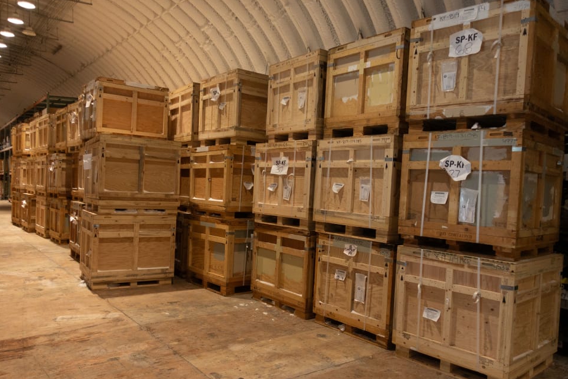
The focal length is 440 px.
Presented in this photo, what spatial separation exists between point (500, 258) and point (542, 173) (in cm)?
108

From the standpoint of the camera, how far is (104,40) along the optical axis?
59.6 ft

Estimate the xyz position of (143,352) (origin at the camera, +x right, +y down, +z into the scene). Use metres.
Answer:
(-1.60, 1.87, 4.99)

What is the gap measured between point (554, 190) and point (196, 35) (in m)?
11.4

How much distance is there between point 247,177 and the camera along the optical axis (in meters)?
8.07

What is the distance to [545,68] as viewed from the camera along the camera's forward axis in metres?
4.65

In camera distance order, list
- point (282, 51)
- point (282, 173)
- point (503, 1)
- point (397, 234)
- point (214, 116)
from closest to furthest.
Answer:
point (503, 1)
point (397, 234)
point (282, 173)
point (214, 116)
point (282, 51)

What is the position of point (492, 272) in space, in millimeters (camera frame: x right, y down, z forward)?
(2109, 842, 4369)

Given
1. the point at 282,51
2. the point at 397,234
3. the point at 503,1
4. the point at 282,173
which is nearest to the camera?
the point at 503,1

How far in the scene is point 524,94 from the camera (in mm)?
4295

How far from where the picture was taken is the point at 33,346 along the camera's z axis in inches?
200

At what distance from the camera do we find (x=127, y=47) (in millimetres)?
17254

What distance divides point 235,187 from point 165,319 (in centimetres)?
268

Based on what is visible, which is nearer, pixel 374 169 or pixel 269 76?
pixel 374 169

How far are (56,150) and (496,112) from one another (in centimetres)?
1391

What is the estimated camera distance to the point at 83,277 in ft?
27.9

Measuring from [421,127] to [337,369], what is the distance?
9.66 ft

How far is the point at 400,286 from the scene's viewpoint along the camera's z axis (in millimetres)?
5134

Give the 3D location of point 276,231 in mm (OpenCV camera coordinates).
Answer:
(-114, 682, 7102)

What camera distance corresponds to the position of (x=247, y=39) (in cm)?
1203

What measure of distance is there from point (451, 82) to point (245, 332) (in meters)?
4.03

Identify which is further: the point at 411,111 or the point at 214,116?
the point at 214,116

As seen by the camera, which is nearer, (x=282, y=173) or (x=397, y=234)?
(x=397, y=234)
